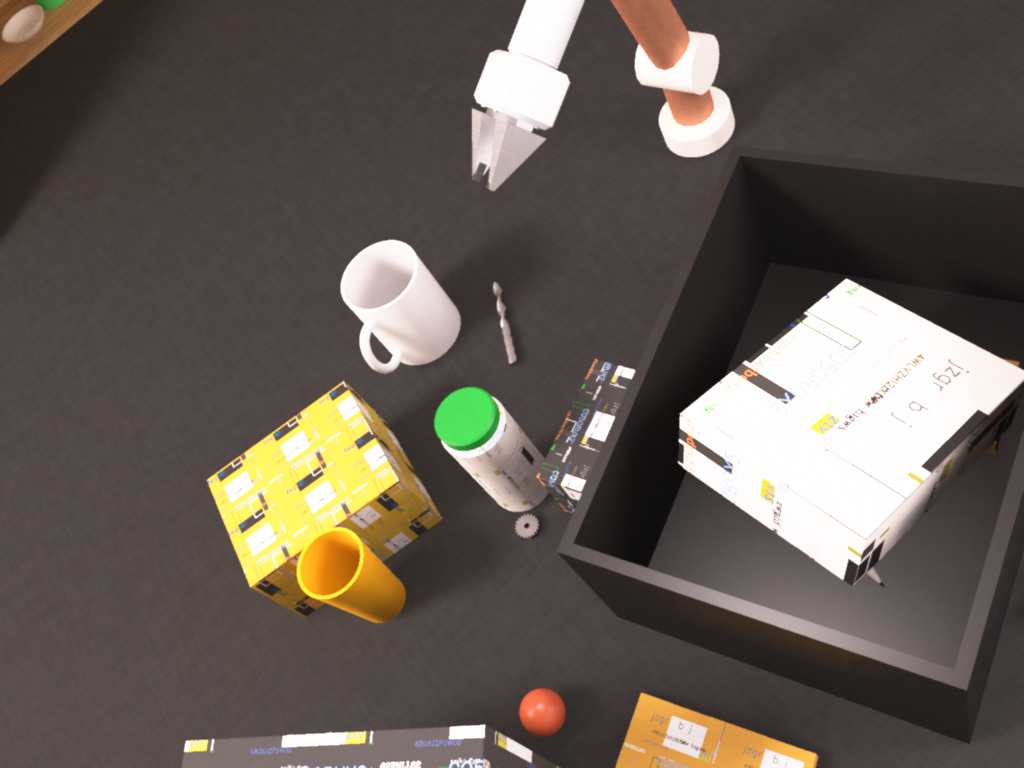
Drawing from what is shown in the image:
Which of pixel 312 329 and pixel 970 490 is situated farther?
pixel 312 329

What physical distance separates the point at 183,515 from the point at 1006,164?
3.087 feet

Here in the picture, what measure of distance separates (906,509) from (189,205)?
3.499 feet

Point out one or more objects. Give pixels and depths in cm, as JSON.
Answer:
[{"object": "jar", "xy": [491, 448], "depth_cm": 93.0}, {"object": "cup", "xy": [337, 568], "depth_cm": 101.8}]

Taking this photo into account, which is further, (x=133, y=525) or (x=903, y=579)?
(x=133, y=525)

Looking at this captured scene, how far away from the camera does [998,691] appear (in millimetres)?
814

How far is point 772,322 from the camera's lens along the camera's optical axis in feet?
3.40

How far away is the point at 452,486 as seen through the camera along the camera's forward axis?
1085 millimetres

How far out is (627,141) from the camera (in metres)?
1.23

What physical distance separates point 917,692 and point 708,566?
0.801ft

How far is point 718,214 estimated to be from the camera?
924 mm

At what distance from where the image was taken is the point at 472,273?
1.21 meters

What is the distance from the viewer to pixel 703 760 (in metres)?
0.86

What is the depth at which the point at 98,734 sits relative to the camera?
1.10 metres

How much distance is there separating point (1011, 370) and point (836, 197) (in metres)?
0.22

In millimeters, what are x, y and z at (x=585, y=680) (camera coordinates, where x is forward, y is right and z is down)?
(936, 65, 262)

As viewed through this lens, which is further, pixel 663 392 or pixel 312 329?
pixel 312 329

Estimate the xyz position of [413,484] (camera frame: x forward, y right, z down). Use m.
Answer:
(1.047, -0.097, 0.099)
